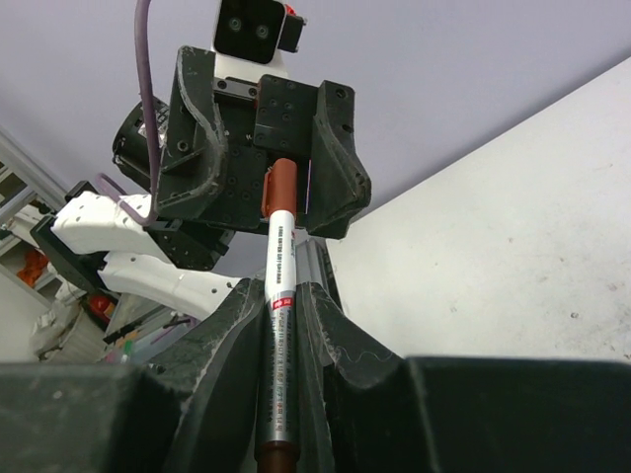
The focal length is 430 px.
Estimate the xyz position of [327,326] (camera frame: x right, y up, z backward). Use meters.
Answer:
(0.002, -0.020, -0.097)

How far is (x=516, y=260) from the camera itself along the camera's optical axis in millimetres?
533

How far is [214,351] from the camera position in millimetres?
82

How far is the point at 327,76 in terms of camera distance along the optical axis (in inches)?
26.08

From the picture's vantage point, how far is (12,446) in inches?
1.06

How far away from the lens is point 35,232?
480 millimetres

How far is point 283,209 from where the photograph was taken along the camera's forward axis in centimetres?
17.1

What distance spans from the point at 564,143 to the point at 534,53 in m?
0.158

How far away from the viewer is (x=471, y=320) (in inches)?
19.94

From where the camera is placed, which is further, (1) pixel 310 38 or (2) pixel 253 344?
(1) pixel 310 38

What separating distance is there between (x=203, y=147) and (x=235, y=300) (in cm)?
13.1

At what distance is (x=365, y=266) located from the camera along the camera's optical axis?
68.2 centimetres

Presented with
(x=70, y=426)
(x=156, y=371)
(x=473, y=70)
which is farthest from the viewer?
(x=473, y=70)

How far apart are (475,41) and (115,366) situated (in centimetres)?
74.3

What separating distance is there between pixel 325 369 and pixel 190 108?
18.3cm

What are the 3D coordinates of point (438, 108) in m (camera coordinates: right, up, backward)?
(0.199, 0.209, -0.708)

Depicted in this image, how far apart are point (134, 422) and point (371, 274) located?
2.093 ft

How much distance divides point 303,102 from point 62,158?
567mm

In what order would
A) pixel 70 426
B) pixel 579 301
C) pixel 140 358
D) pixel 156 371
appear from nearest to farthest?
pixel 70 426, pixel 156 371, pixel 579 301, pixel 140 358

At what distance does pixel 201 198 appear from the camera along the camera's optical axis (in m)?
0.197

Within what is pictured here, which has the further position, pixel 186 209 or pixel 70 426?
pixel 186 209

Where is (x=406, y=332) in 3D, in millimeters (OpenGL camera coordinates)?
(113, -120, -545)

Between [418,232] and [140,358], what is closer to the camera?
[418,232]
